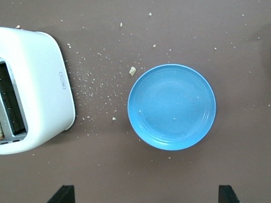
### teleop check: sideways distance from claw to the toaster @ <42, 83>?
Looks like 21.1 cm to the left.

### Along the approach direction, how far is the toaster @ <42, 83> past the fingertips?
Close to 28.6 cm.

